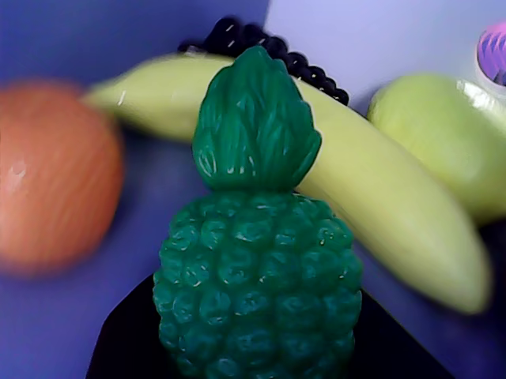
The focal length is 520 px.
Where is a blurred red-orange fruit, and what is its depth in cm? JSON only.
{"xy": [55, 174], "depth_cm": 11.0}
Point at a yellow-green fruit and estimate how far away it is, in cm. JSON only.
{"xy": [443, 134], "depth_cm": 18.8}
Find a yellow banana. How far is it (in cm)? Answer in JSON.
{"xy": [387, 205], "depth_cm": 16.0}
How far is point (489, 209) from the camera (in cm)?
18.4
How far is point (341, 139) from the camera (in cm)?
17.5
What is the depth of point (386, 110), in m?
0.202
